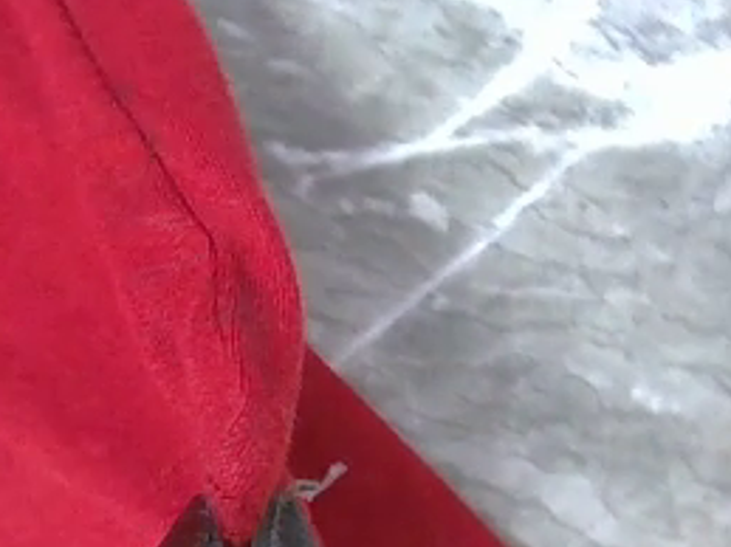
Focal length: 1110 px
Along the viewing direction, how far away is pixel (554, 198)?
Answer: 0.220 metres
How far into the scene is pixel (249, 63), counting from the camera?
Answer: 0.219 metres
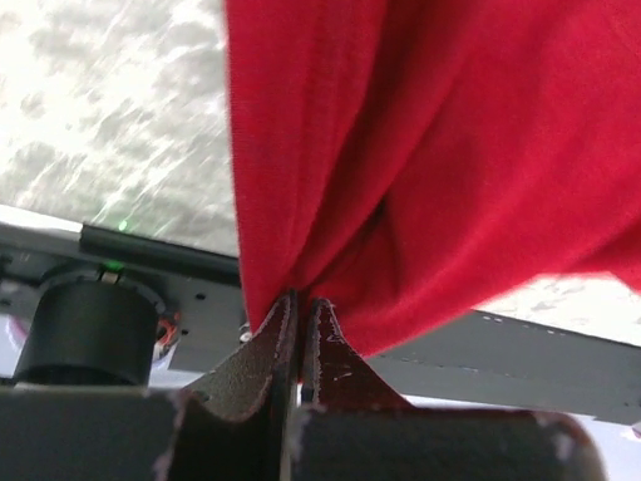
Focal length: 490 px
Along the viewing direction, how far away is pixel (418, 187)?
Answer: 0.223 metres
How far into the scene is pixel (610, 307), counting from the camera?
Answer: 0.354 metres
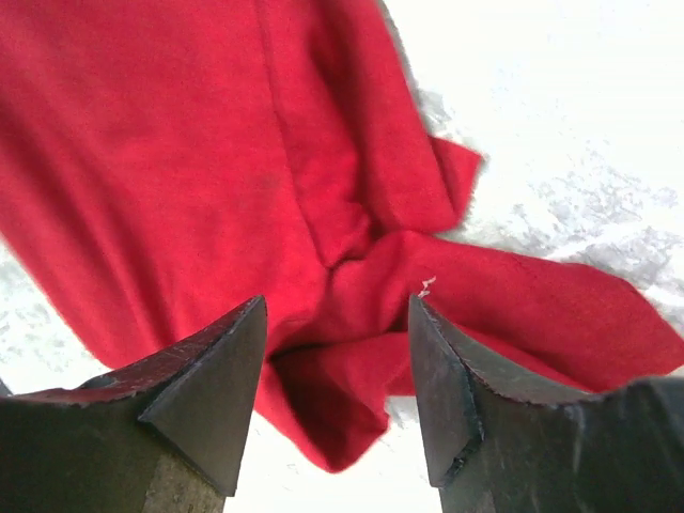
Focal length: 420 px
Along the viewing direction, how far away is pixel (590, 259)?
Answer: 0.200 metres
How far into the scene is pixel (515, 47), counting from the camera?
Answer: 0.186 metres
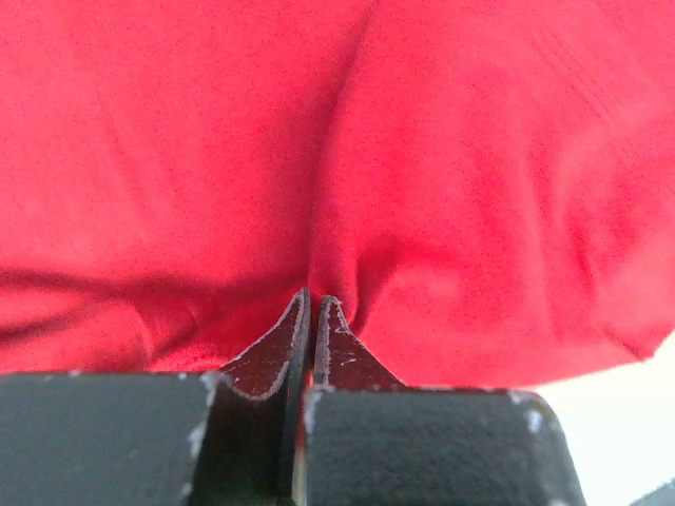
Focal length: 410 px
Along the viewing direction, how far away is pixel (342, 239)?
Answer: 0.176 metres
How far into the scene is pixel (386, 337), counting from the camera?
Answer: 0.202 metres
